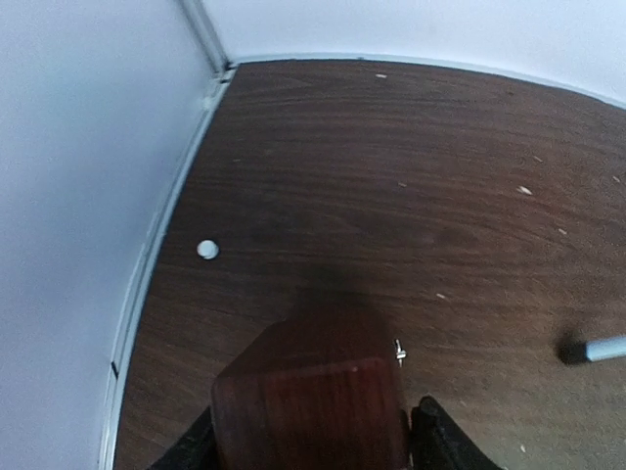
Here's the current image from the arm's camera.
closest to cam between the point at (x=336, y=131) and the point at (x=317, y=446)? the point at (x=317, y=446)
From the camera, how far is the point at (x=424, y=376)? 23.8 centimeters
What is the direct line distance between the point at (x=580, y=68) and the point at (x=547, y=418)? 42.9 centimeters
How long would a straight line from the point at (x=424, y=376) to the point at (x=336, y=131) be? 25.5 centimeters
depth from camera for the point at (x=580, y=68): 30.5 centimeters
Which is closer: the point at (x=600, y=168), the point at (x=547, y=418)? the point at (x=547, y=418)
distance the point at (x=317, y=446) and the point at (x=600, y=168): 40.7 centimeters
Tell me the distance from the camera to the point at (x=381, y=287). 27.0 centimeters
